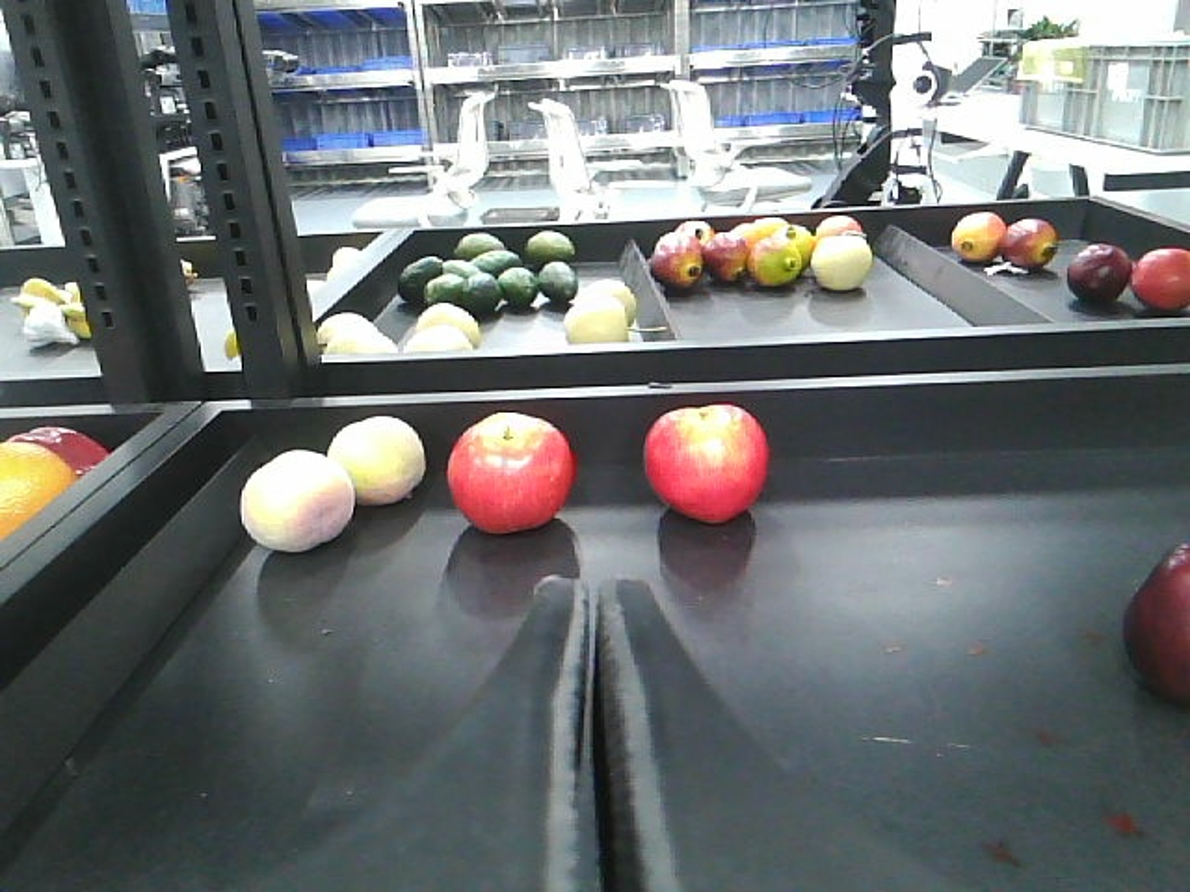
### Which direction would be a mistaken instruction for sliding from the orange at 34,474 over to the red apple at 703,450 in this image, right or left?
Left

### If the column index for the red apple at 703,450 were accidentally copied from the orange at 34,474, would it be too large or too small, with columns numbered left to right?
Too small

